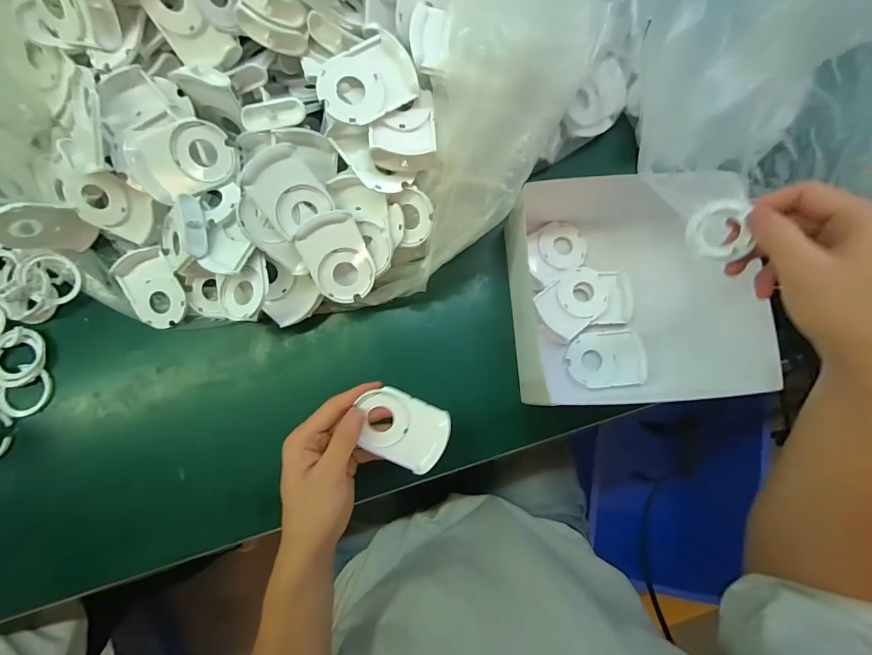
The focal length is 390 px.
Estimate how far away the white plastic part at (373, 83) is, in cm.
32.4
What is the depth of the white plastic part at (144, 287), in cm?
40.8
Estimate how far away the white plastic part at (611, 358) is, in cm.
41.1
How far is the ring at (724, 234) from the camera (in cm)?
28.2
